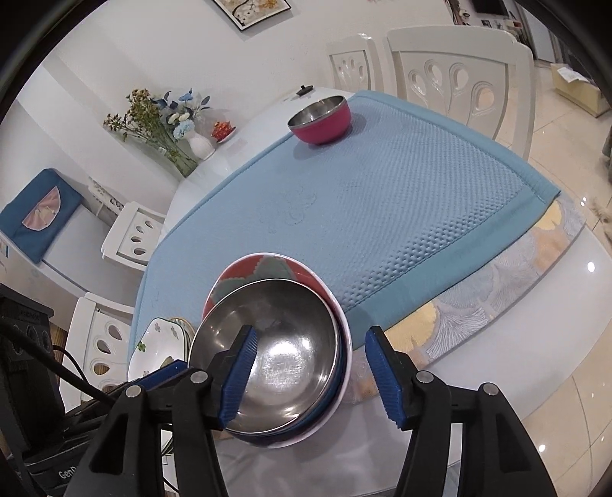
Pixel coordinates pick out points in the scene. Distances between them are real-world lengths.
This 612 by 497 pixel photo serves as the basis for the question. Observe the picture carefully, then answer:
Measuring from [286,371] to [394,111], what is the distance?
44.5cm

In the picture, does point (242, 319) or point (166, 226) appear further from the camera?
point (166, 226)

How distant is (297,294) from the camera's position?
0.168 meters

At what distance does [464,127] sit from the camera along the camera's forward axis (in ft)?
0.782

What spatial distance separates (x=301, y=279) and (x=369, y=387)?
10.4 centimetres

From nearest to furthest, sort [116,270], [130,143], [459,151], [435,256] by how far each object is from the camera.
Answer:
[435,256]
[459,151]
[130,143]
[116,270]

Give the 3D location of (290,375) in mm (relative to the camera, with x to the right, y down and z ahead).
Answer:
(-13, 76, 159)

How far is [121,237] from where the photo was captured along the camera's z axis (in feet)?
2.110

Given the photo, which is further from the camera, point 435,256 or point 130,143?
point 130,143

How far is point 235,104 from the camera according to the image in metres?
0.865

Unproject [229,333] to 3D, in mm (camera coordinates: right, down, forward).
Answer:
(-64, 51, 181)

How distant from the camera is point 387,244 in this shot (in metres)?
0.222

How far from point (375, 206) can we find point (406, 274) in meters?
0.096

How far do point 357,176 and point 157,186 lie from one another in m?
0.986

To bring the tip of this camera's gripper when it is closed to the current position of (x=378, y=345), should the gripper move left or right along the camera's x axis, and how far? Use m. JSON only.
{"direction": "right", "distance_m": 0.031}

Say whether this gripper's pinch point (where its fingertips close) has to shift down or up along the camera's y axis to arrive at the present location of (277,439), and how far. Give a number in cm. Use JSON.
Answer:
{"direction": "down", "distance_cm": 6.8}

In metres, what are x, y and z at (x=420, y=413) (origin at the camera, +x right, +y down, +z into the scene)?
(0.037, 0.047, 0.061)

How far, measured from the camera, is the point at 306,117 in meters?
0.399

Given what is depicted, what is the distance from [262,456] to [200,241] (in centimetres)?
40.0

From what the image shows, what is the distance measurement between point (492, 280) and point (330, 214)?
0.659 feet

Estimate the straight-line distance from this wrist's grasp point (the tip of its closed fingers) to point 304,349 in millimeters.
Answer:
41

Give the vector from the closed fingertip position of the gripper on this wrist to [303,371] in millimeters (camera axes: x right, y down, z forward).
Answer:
(-4, 34, 27)

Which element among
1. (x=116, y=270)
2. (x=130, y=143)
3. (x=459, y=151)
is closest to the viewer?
(x=459, y=151)

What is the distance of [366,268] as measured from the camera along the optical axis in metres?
0.221

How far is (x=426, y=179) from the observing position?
0.773 feet

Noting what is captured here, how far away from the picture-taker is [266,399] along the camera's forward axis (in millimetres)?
153

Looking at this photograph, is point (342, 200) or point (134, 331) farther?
point (134, 331)
